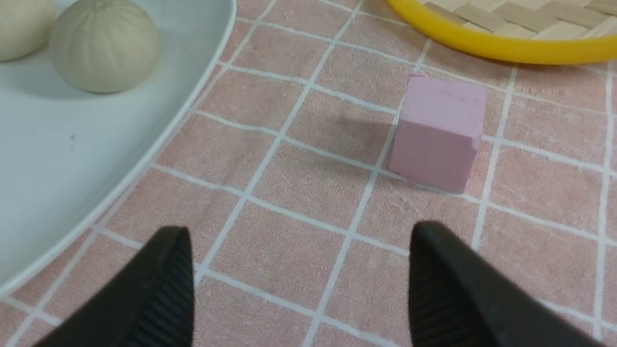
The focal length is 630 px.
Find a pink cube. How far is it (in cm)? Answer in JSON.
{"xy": [438, 135], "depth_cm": 26.7}
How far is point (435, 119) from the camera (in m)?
0.27
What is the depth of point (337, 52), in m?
0.36
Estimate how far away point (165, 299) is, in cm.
9.5
